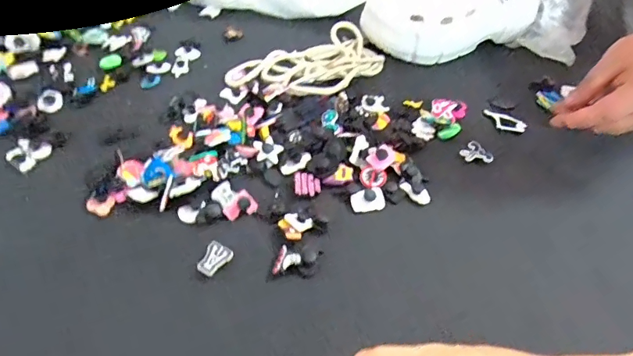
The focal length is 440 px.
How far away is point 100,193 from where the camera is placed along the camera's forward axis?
388mm

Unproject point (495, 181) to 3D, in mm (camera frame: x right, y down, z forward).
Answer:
(175, 3, 436)

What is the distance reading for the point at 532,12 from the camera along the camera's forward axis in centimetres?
61.3

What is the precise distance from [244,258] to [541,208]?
0.283 meters

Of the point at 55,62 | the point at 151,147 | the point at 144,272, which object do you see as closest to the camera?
the point at 144,272

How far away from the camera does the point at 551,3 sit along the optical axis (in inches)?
25.63

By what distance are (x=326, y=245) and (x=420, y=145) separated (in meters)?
0.160

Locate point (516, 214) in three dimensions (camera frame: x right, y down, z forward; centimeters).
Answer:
(18.8, 3.4, 41.7)

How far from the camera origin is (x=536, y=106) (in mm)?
512

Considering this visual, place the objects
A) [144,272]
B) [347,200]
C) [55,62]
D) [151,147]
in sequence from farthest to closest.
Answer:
[55,62] > [151,147] > [347,200] > [144,272]

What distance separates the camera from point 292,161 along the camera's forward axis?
1.398 feet

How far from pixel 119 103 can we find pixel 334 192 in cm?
26.0

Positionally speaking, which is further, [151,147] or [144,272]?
[151,147]

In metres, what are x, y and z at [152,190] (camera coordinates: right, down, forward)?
(-0.145, 0.011, 0.394)

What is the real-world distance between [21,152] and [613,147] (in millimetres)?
580

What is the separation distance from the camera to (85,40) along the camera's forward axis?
0.552 m

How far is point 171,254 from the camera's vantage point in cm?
35.3

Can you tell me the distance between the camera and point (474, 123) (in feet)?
1.602

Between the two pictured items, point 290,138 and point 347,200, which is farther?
point 290,138

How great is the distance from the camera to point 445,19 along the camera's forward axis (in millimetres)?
523

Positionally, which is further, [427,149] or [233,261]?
[427,149]

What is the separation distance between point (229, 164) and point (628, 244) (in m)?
0.366

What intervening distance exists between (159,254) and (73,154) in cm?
15.4
